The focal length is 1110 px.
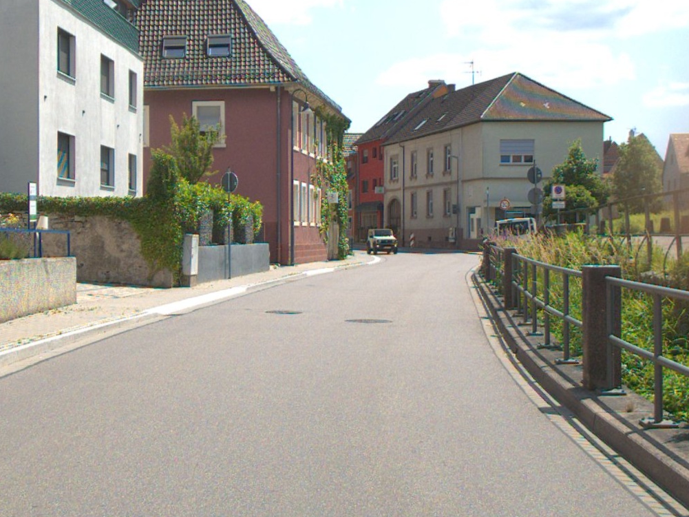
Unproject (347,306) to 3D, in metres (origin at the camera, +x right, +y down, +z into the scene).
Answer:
(0.05, 0.90, 22.34)

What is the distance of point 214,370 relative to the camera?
12.0 m

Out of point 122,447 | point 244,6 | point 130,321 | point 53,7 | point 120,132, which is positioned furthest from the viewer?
point 244,6

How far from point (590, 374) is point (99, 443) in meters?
5.01

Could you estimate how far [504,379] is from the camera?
11.9 metres

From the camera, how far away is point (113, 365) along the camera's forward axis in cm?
1202

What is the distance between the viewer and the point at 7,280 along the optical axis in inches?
628

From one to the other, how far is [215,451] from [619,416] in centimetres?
326

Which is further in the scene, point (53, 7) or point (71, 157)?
point (71, 157)

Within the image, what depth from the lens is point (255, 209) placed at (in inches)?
1568

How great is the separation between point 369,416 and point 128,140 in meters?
31.3

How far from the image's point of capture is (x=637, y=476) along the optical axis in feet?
24.2

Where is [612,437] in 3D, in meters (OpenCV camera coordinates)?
(2.04, 1.31, 8.77)

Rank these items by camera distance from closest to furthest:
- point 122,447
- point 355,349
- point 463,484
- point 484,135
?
1. point 463,484
2. point 122,447
3. point 355,349
4. point 484,135

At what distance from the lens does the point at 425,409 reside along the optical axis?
9670 mm

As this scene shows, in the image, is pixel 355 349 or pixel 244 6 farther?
pixel 244 6

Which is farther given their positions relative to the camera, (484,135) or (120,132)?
(484,135)

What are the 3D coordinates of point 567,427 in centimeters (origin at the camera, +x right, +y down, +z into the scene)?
(176, 128, 905)

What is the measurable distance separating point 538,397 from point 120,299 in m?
12.7

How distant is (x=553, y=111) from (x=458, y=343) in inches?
2621

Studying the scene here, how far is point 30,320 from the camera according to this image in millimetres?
15949

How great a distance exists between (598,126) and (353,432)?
2944 inches

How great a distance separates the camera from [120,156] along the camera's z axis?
37.9m
